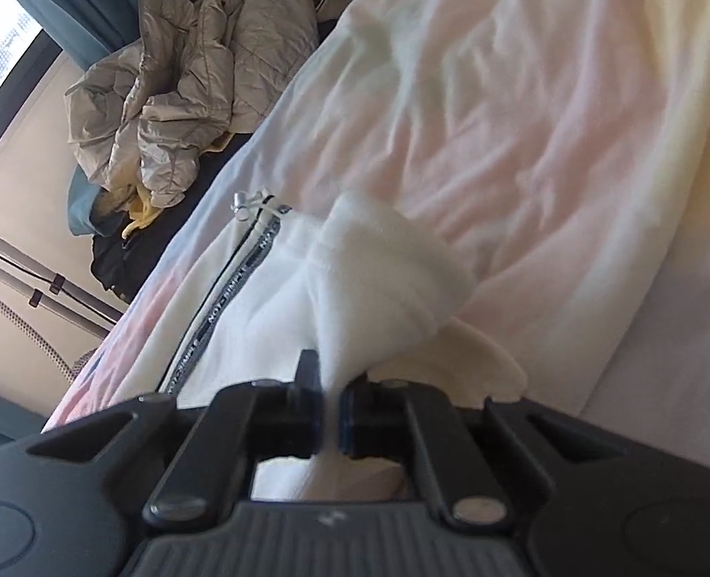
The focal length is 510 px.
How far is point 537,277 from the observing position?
220mm

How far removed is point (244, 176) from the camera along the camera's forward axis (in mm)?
394

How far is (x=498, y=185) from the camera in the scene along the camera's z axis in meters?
0.26

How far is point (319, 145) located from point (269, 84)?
2.018 feet

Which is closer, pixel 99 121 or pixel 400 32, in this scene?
pixel 400 32

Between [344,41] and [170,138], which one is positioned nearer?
[344,41]

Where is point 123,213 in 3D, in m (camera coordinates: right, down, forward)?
(-0.569, -0.179, 1.155)

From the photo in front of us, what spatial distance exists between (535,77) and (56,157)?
1452mm

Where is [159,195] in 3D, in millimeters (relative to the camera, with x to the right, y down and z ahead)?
(-387, -181, 948)

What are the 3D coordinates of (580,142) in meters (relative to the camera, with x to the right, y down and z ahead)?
(0.116, -0.072, 0.234)

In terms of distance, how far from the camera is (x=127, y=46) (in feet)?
3.46

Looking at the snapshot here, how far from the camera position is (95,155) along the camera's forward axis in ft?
3.39

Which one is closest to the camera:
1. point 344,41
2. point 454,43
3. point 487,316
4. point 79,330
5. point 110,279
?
point 487,316

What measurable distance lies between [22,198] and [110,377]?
126.4cm

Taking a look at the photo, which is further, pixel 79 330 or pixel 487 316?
pixel 79 330

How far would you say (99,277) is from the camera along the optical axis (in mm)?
1062

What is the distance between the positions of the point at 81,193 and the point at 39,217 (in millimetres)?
309

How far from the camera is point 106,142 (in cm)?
102.6

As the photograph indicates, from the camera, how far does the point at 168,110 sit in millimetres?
909

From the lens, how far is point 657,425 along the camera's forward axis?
0.515 feet

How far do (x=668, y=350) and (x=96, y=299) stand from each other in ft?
4.22

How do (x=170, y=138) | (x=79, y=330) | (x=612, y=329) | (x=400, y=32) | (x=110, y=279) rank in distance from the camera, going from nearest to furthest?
1. (x=612, y=329)
2. (x=400, y=32)
3. (x=170, y=138)
4. (x=110, y=279)
5. (x=79, y=330)

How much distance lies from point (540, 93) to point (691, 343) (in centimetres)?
16.9
